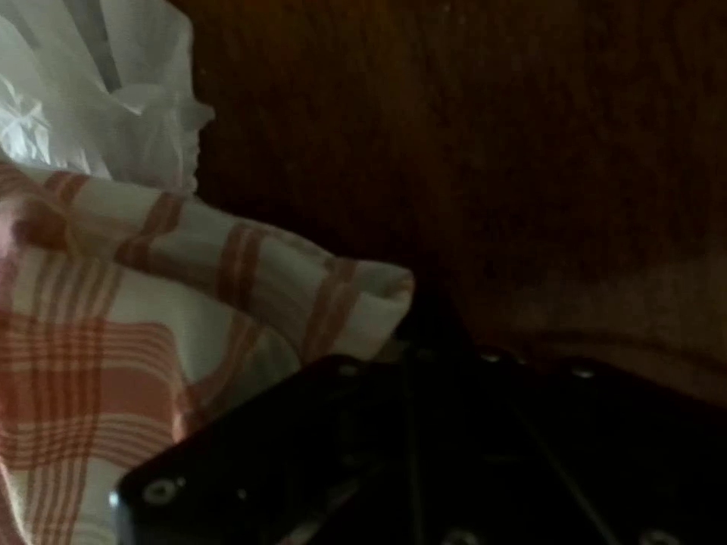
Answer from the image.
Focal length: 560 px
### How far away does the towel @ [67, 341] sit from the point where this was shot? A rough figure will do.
130 millimetres

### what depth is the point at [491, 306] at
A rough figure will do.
166 millimetres

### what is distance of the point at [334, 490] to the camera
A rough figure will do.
117 millimetres

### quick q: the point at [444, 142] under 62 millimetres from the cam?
no

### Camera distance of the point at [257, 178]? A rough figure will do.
168 millimetres

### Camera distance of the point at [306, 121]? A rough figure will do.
152 millimetres

